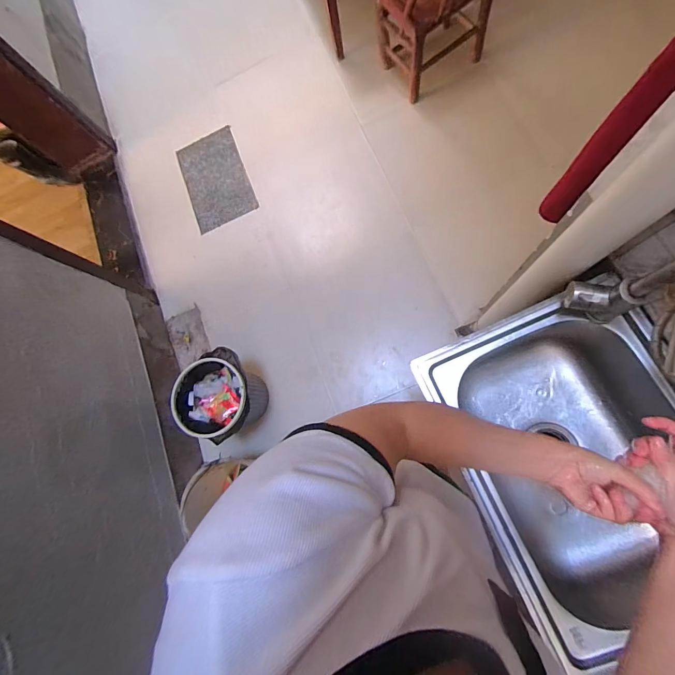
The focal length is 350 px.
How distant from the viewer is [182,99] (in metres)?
1.569

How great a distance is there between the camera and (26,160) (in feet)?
4.899

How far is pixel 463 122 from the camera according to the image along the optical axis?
1.567m

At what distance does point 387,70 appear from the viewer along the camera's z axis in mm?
1567

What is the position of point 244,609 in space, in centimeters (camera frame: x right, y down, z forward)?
(-4.2, 12.2, 15.8)

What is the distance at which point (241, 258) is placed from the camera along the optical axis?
4.900 feet

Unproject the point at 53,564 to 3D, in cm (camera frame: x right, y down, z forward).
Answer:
(-64.3, 51.3, 79.0)

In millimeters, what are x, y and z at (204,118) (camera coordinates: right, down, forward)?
(-588, -967, 1542)

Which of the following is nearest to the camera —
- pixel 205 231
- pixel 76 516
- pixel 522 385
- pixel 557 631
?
pixel 557 631

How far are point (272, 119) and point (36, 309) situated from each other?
46.34 inches

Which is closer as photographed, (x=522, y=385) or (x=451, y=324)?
(x=522, y=385)

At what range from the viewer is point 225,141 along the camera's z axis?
152.5cm

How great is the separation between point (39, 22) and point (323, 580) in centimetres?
213.1

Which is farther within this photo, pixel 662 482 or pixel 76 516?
pixel 76 516

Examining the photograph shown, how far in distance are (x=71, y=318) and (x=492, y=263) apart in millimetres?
1423

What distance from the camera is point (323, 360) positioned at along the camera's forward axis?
1393 mm

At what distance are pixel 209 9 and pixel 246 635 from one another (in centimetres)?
232.4

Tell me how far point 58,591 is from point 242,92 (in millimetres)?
1825

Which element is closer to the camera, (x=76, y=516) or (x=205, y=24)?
(x=76, y=516)

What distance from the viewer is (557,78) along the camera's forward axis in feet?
4.144

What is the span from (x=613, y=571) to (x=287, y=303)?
3.995 ft

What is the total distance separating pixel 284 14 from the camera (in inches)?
62.93

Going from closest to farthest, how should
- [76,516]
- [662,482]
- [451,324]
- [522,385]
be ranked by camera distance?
[662,482], [522,385], [76,516], [451,324]
